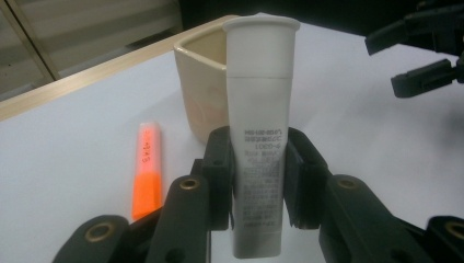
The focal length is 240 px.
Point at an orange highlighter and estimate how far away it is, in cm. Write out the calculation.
Location: (147, 202)
Endpoints: (136, 171), (160, 171)
Size in the image = 160 − 136 = 24 px
Actual size ≈ 2.2 cm
Depth = focal length × actual size ÷ size in the image = 240 × 2.2 ÷ 24 = 22.0 cm
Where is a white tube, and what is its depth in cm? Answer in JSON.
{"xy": [259, 35], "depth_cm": 7.7}
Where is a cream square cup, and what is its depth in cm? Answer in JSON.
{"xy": [210, 96], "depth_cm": 20.0}
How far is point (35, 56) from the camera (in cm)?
117.9
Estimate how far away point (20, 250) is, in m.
0.187
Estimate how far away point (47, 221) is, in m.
0.203
